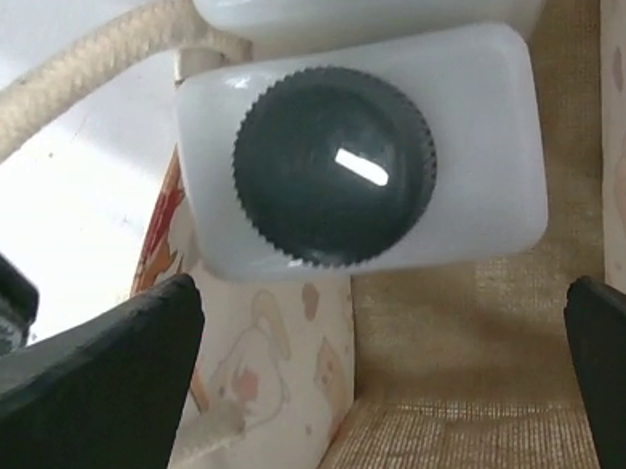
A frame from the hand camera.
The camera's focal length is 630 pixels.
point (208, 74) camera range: 13.2 cm
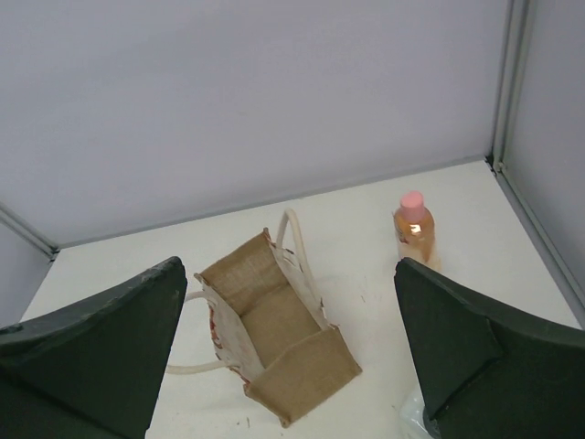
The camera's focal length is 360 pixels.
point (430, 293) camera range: 11.2 cm
